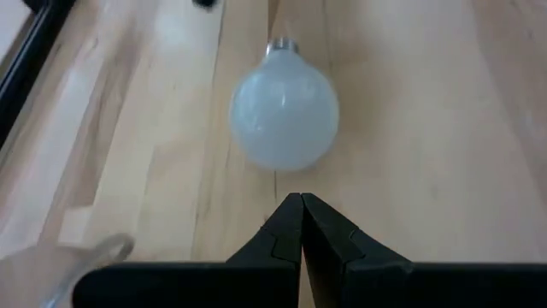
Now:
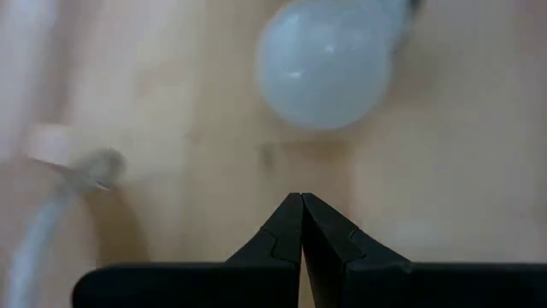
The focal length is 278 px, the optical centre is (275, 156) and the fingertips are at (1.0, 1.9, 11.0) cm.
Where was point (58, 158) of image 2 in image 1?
[84, 242]
